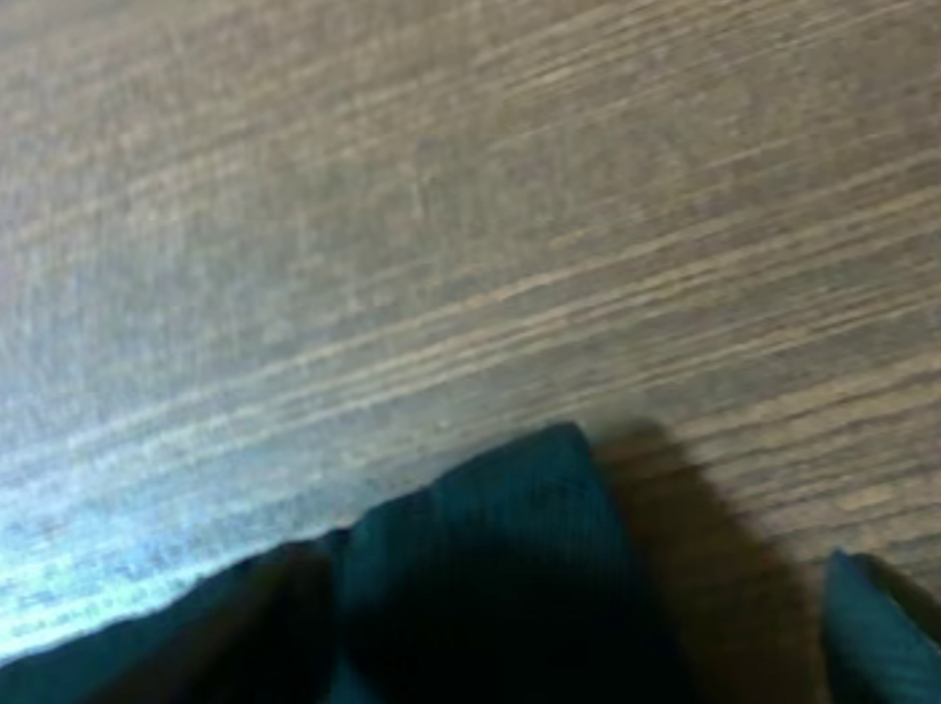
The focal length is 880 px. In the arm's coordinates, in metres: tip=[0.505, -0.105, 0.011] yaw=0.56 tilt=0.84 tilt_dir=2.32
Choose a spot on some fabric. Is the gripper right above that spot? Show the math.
Fabric: at (466, 638)
Going straight down, the gripper lands at: (605, 597)
Gap right in the picture ≈ -0.018 m
Gap up in the picture ≈ -0.005 m
Picture right, in the arm's axes = (cos(yaw), sin(yaw)) = (cos(0.56), sin(0.56)) = (0.847, 0.531)
Picture up, in the arm's axes = (-sin(yaw), cos(yaw)) = (-0.531, 0.847)
Move = gap right × picture right + gap up × picture up = -0.018 × (0.847, 0.531) + (-0.005) × (-0.531, 0.847) = (-0.013, -0.014) m
Goal = tip + move = (0.505, -0.105) + (-0.013, -0.014) = (0.492, -0.119) m
Distance to move = √((-0.013)² + (-0.014)²) = 0.019 m
Lined up (within 0.02 m)? 0.019 < 0.02, so yes
